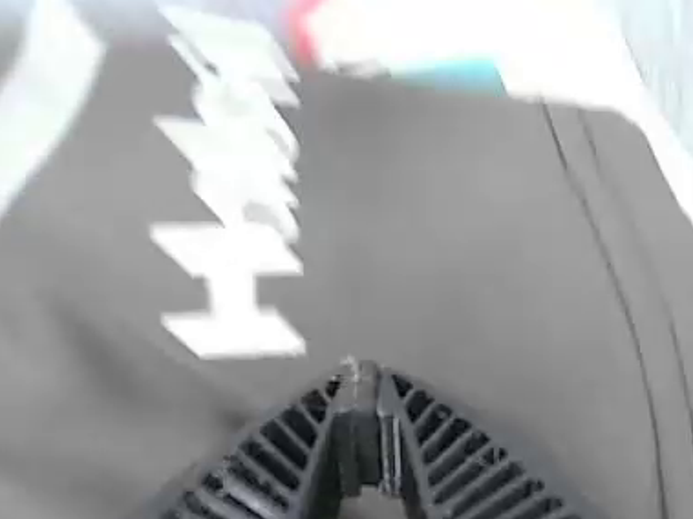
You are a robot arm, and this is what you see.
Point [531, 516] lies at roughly 3.6 in from the camera.
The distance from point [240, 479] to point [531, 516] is 1.4 in.
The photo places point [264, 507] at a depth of 3.8 in.
